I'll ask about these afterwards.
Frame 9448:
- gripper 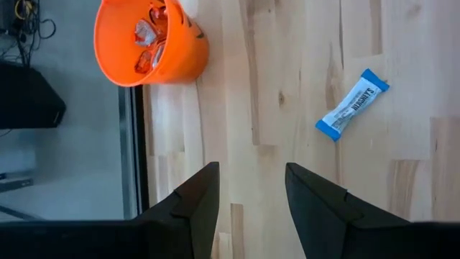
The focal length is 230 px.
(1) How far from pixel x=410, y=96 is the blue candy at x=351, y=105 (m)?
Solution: 0.064 meters
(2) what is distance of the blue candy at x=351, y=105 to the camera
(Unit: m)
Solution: 0.288 meters
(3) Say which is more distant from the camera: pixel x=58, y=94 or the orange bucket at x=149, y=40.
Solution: pixel x=58, y=94
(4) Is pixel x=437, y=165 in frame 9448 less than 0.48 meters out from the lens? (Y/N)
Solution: Y
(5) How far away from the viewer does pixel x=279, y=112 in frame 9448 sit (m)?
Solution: 0.343 meters
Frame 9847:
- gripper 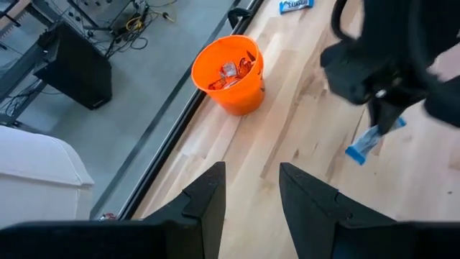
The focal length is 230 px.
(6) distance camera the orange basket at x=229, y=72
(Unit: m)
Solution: 0.509 meters
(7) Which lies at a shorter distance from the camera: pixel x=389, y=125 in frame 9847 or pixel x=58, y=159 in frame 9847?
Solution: pixel x=58, y=159 in frame 9847
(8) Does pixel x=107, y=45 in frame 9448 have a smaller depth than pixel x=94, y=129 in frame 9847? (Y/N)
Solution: Y
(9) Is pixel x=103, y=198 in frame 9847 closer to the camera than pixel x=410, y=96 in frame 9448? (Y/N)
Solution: N
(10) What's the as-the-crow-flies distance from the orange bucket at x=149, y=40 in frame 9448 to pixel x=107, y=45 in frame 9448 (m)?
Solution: 0.066 meters
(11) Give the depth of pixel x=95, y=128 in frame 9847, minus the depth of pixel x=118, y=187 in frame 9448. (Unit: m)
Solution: 0.359 meters
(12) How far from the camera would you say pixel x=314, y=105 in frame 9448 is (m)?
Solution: 0.321 meters
